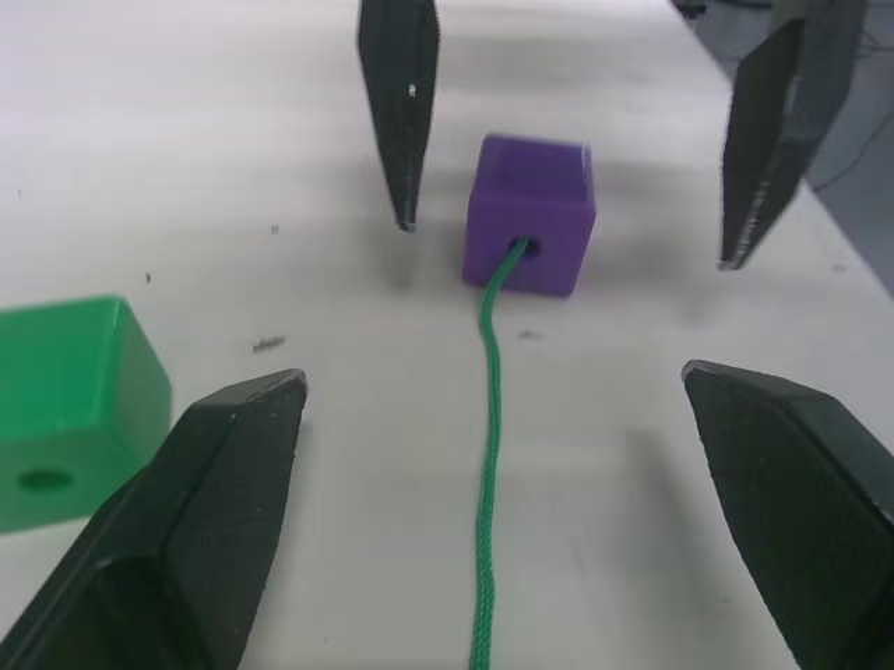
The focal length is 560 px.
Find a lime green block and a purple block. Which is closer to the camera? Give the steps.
Lime green block: at (85, 387), depth ≈ 8.7 cm
Purple block: at (532, 191), depth ≈ 12.7 cm
Comparison: 8.7 < 12.7
Answer: lime green block
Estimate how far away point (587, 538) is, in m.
0.102
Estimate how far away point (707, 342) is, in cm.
13.6
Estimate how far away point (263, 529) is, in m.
0.079
